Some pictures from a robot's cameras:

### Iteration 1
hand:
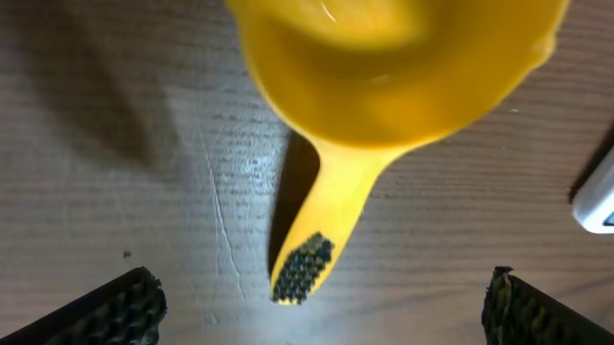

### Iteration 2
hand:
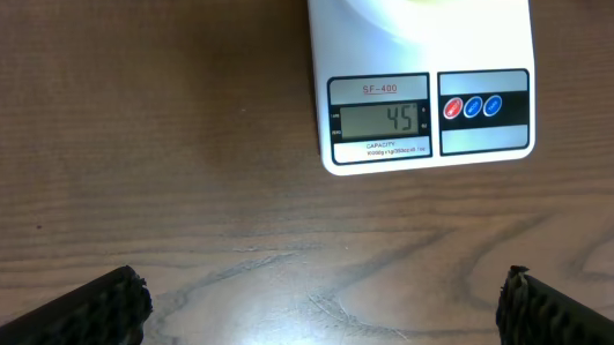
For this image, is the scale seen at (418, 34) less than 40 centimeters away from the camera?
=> yes
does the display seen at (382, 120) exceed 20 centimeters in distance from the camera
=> yes
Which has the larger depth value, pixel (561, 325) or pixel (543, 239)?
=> Pixel (543, 239).
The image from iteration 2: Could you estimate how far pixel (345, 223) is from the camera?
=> Close to 25.5 centimeters.
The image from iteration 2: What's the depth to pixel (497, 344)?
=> The depth is 26.7 centimeters.
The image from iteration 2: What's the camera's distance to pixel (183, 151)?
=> Its depth is about 24.3 centimeters.
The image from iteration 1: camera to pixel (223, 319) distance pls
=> It's 16.4 centimeters away.
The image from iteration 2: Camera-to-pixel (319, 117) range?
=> Pixel (319, 117) sits about 23.4 centimeters away.
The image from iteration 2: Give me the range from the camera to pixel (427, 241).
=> It's 26.1 centimeters away.
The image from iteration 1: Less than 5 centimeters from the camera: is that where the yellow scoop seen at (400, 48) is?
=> no
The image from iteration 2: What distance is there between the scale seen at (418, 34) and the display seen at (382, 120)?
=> Just about 5.9 centimeters.
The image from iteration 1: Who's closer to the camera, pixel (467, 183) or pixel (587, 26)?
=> It looks like pixel (587, 26) is nearer.
